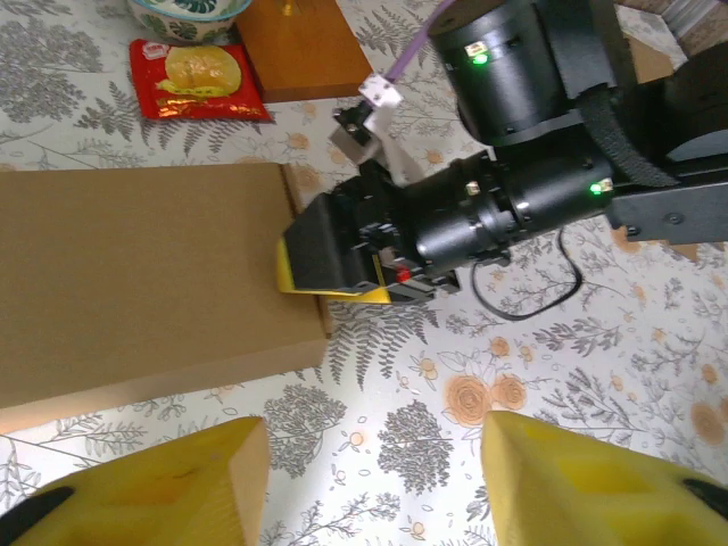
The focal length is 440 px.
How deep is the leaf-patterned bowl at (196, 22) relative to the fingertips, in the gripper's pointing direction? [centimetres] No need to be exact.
Roughly 34 centimetres.
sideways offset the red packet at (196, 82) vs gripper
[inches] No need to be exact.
Left 6 inches.
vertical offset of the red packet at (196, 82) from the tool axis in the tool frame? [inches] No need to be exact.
Up 2 inches.
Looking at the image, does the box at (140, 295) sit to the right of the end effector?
No.
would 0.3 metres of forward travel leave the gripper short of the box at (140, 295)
No.
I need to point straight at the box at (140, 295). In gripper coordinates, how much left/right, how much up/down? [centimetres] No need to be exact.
Left 13 centimetres / down 5 centimetres.
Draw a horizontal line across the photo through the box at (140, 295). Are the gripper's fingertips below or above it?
Below.
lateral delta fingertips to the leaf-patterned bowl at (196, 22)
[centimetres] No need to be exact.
Left 14 centimetres.
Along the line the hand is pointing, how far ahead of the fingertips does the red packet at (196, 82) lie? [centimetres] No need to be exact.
Roughly 33 centimetres.
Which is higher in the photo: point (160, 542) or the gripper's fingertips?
The gripper's fingertips.
